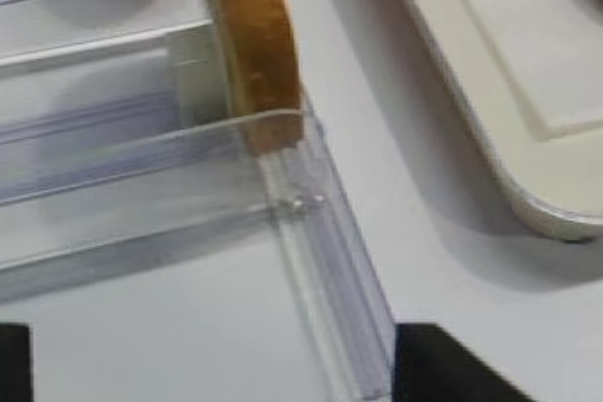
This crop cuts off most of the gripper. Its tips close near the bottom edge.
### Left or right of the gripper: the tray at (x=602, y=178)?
Right.

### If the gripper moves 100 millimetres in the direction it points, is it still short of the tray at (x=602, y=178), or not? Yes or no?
Yes.

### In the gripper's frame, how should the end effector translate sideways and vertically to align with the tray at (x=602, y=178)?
145 millimetres right, 46 millimetres down.

